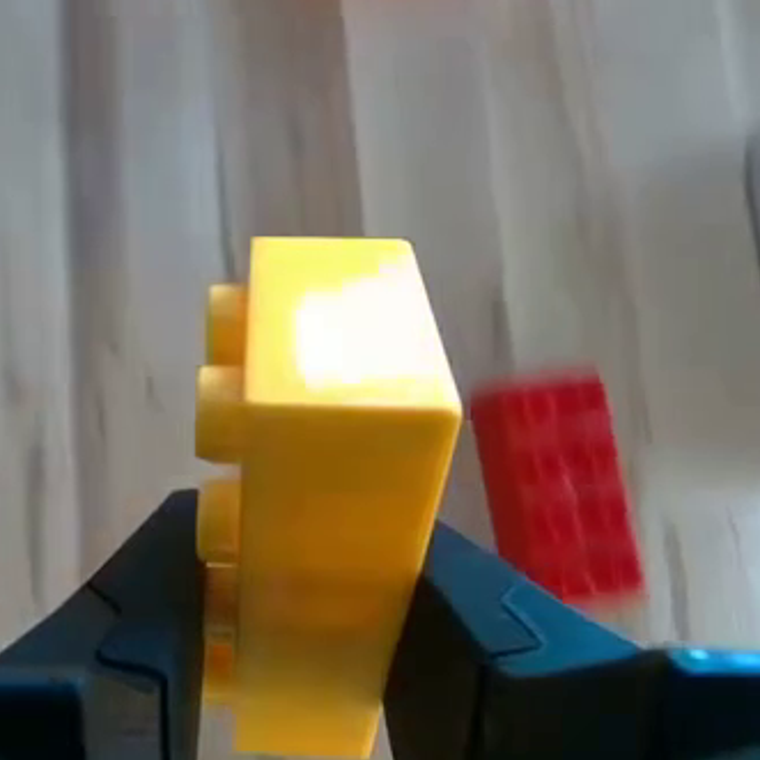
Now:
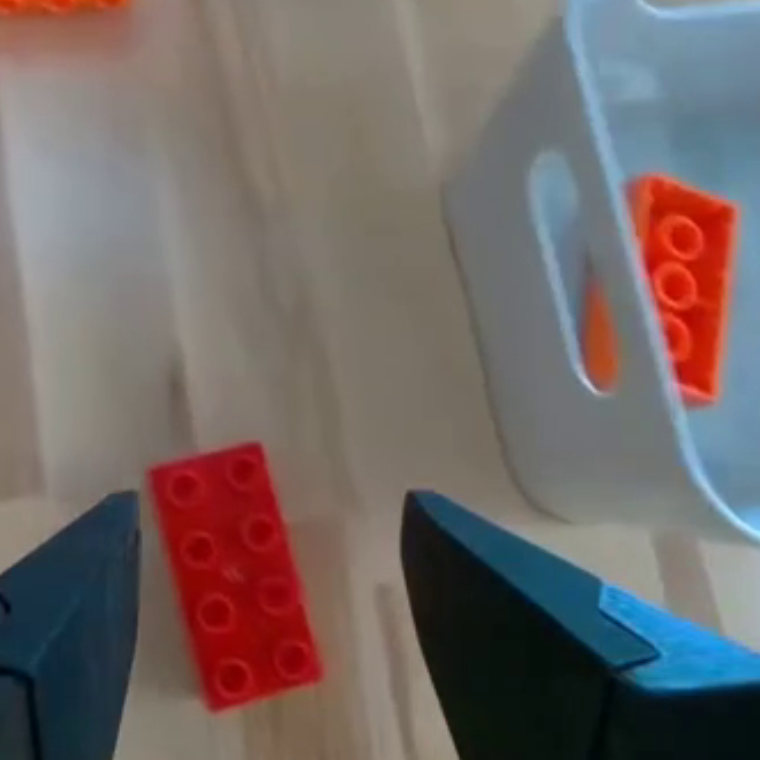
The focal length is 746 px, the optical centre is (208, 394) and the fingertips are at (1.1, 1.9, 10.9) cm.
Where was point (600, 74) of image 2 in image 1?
out of view
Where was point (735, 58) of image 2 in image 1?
out of view
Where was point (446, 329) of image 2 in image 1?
[739, 287]
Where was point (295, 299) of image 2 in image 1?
[607, 242]
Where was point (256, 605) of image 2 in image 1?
[589, 518]
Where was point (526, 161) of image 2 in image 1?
out of view
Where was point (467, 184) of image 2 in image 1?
out of view
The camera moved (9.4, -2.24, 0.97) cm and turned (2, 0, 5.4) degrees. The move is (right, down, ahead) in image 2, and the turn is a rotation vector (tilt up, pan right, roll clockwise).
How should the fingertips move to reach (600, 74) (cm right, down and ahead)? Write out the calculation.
Same point in image 1: out of view, so can't triangulate
Estimated depth ~ 21.9 cm
Right of the camera = (x - centre x) * depth / focal length = (600 - 208) * 21.9 / 746 = 11.5 cm
Down from the camera = (y - centre y) * depth / focal length = (74 - 394) * 21.9 / 746 = -9.4 cm
From the fingertips = (right, down, depth) - fingertips = (11.5, -9.4, 21.9) - (1.1, 1.9, 10.9) = (10.4, -11.3, 11.0) cm
If I closed now, would that point be between the fingertips? no
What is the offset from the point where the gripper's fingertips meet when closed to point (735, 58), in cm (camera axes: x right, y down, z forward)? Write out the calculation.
Same point in image 1: out of view, so can't triangulate
Estimated depth ~ 22.2 cm
Right of the camera ~ 15.9 cm
Down from the camera ~ -10.1 cm
From the fingertips = (right, down, depth) - fingertips = (15.9, -10.1, 22.2) - (1.1, 1.9, 10.9) = (14.8, -12.0, 11.3) cm
If I closed now, would that point be between the fingertips? no
